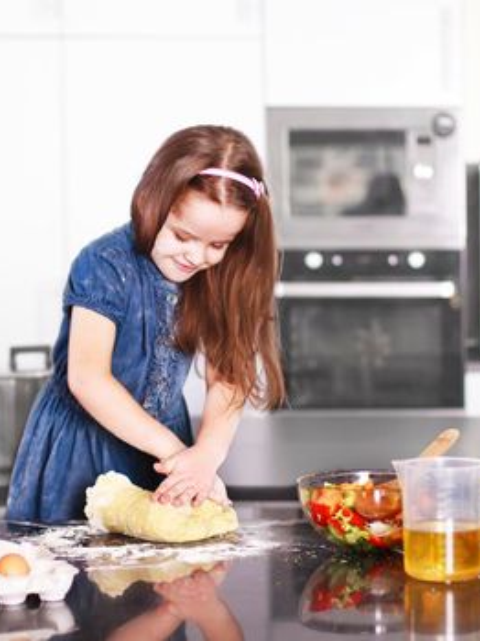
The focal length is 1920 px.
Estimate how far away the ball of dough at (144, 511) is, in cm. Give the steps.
Edges: (86, 491), (235, 530)
Actual size ≈ 19.7 cm
Size in the image = sqrt((235 - 86)^2 + (530 - 491)^2) = 154 px
Depth = focal length * actual size / size in the image = 1920 * 19.7 / 154 = 245.6 cm
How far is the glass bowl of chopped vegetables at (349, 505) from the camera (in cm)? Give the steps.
Edges: (301, 510), (402, 510)
Actual size ≈ 12.1 cm
Size in the image = 402 - 301 = 101 px
Depth = focal length * actual size / size in the image = 1920 * 12.1 / 101 = 230.0 cm
